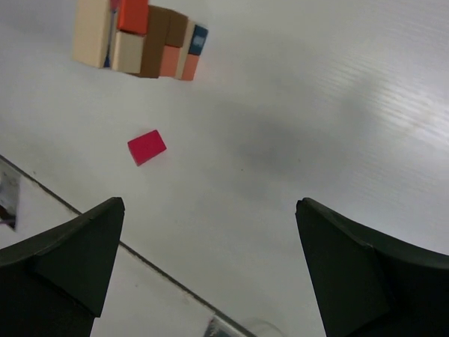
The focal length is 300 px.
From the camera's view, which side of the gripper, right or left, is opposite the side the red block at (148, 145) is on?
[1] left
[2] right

[2] right

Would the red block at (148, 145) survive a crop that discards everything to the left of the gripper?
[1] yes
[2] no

[2] no

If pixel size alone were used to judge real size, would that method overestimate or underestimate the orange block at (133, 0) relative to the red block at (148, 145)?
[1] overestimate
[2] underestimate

[1] overestimate

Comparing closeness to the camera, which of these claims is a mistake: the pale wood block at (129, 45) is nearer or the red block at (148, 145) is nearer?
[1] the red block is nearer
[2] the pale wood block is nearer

[1] the red block is nearer

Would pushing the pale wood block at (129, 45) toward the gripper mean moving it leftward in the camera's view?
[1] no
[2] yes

[1] no

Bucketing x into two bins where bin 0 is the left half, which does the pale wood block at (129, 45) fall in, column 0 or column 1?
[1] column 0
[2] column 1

[1] column 0

